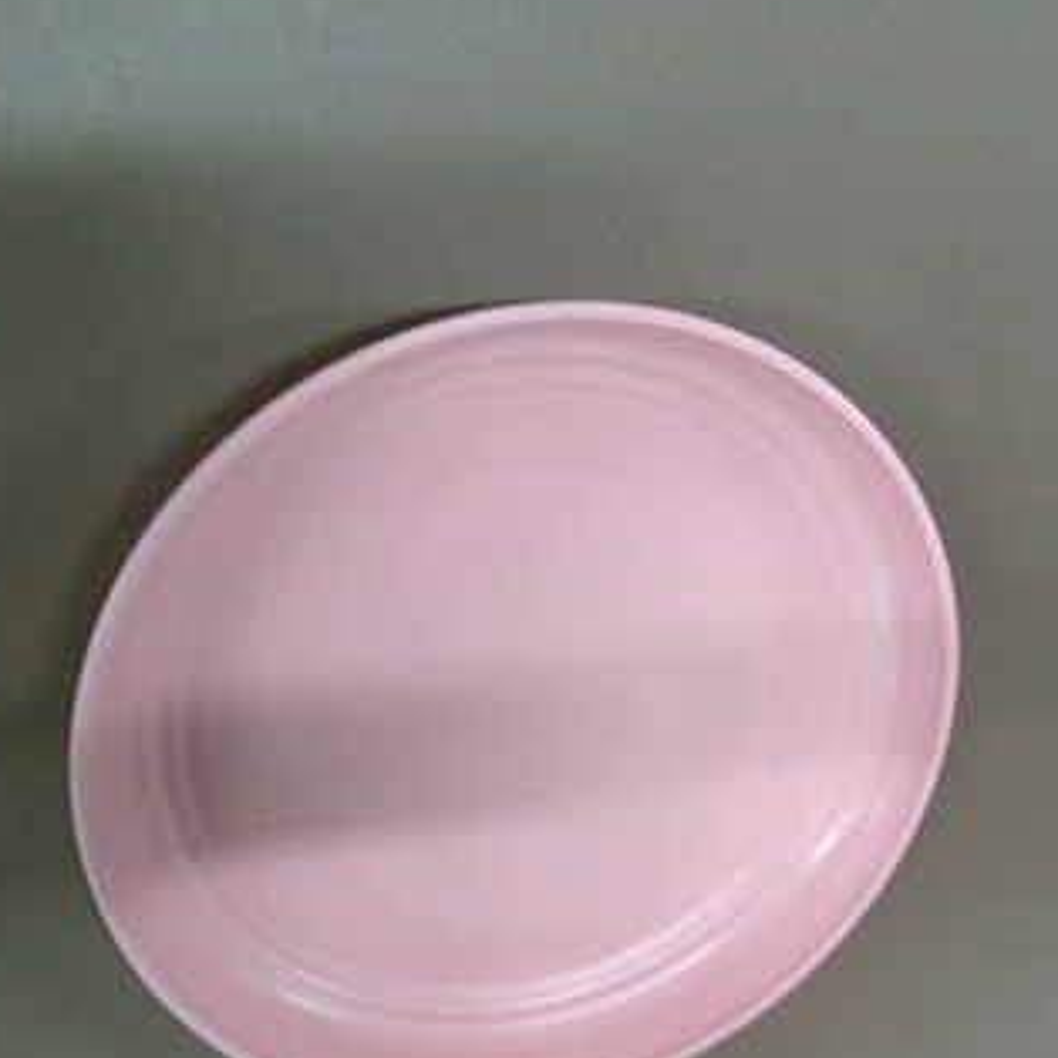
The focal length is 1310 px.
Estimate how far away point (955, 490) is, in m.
0.323
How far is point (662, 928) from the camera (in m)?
0.343
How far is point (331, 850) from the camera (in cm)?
30.1
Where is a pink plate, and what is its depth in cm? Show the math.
Position in the image: (513, 702)
Edges: (102, 914), (925, 503)
Size in pixels = sqrt((925 - 102)^2 + (914 - 503)^2) = 920 px
Actual size ≈ 19.4 cm
Depth = focal length * actual size / size in pixels = 1310 * 19.4 / 920 = 27.6 cm
